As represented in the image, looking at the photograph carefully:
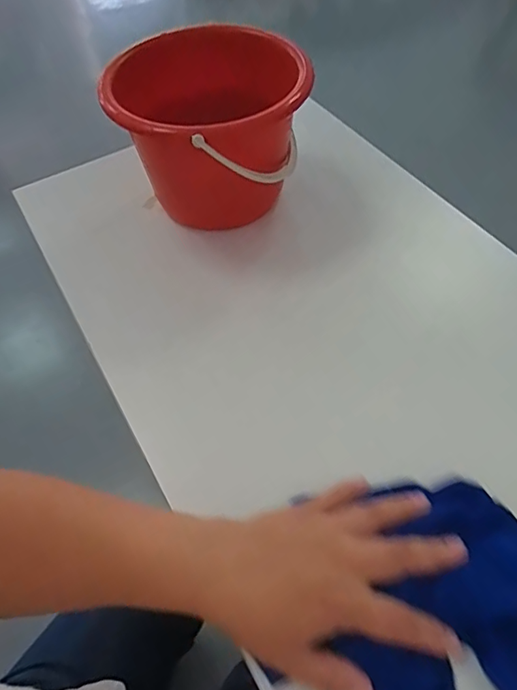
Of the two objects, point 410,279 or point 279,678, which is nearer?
point 279,678

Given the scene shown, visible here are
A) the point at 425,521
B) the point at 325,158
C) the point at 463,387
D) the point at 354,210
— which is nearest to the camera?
the point at 425,521

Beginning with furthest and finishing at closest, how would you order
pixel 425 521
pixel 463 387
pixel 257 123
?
pixel 463 387 > pixel 257 123 > pixel 425 521

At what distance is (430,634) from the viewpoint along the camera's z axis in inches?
11.29

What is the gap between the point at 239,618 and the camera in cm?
27.3

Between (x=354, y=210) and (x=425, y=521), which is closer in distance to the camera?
(x=425, y=521)

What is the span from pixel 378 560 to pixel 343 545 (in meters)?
0.02

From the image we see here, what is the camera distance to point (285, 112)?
43.1cm

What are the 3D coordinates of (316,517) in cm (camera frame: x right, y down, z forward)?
(3.7, 10.9, 31.1)

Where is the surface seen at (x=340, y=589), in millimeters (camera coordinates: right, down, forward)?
(47, 139, 280)

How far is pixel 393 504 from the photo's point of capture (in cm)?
33.0

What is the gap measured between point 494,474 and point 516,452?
0.06m

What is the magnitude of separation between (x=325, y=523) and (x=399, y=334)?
578 mm

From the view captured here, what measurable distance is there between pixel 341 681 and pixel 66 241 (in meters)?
0.53

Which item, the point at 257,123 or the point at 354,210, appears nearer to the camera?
the point at 257,123

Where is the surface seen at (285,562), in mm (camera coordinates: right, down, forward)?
(15, 124, 280)

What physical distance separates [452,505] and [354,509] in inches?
2.73

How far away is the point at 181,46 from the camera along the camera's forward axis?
1.691 ft

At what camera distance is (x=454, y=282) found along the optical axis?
2.608 ft

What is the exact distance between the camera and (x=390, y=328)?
832 millimetres

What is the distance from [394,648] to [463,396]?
2.128ft

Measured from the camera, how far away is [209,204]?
561 millimetres

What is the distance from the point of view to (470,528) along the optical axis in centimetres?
32.2
